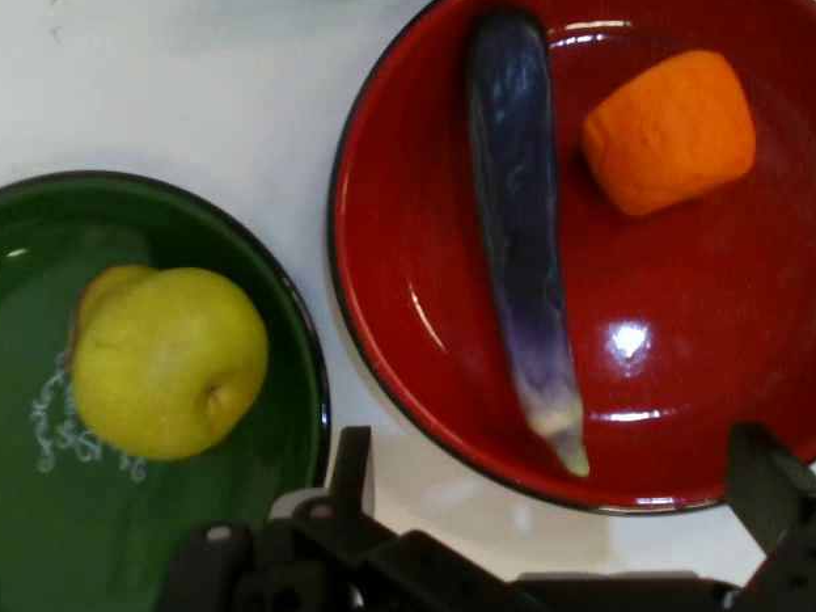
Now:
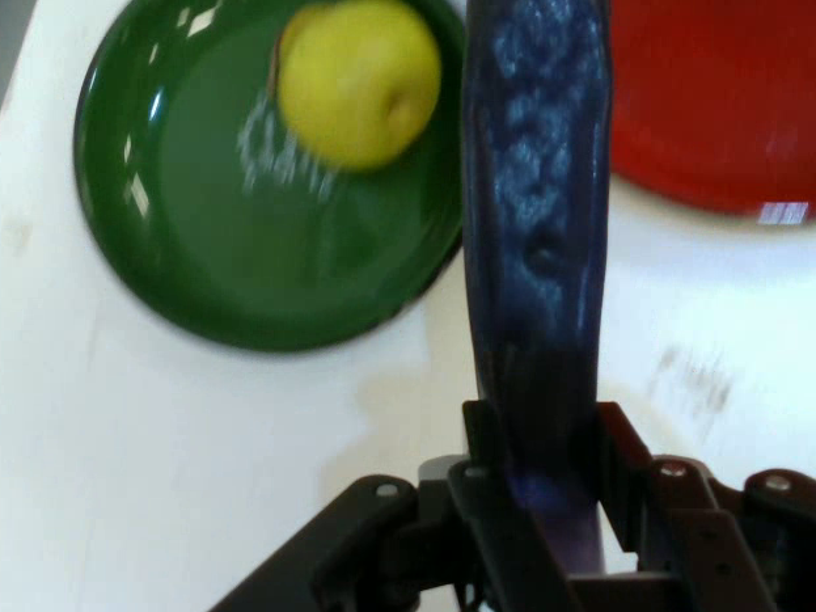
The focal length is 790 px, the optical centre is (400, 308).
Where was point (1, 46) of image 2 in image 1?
out of view
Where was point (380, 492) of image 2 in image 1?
on the gripper
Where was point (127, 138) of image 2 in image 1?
out of view
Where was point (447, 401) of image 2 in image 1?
out of view
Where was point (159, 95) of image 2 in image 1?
out of view
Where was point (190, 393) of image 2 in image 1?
out of view
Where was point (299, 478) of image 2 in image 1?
out of view
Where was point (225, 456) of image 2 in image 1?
out of view
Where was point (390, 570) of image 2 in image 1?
moved
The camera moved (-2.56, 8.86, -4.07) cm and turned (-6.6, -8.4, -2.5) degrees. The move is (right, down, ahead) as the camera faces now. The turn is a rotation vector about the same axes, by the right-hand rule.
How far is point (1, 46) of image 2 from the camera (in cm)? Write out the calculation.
In image 1: out of view, so can't triangulate
Estimated depth ≈ 46.8 cm
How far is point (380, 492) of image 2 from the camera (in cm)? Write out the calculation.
In image 1: it moves with the camera, so can't triangulate
Estimated depth ≈ 13.4 cm
